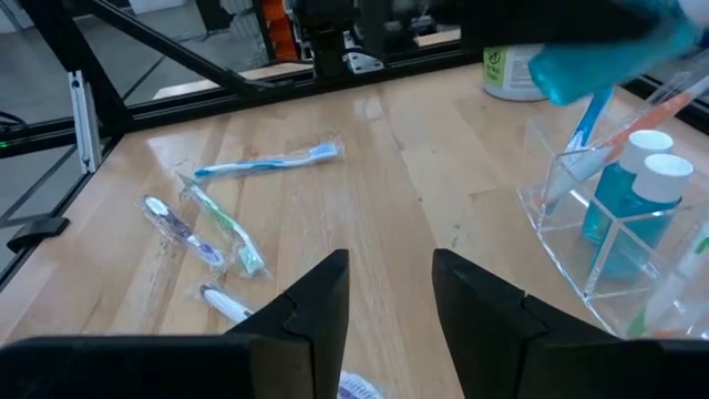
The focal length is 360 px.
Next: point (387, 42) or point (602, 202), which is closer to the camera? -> point (387, 42)
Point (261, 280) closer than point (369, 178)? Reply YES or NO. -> YES
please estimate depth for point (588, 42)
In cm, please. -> 16.0
